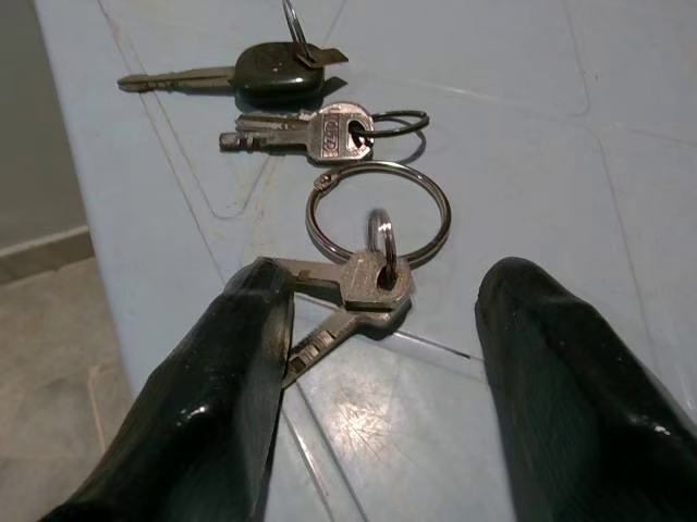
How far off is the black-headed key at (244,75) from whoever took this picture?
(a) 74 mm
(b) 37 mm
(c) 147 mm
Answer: c
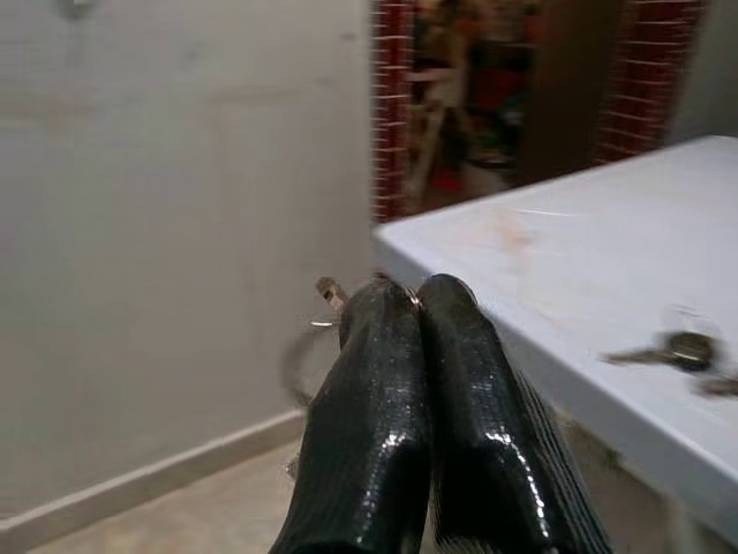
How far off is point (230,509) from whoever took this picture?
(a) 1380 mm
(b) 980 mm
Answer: b
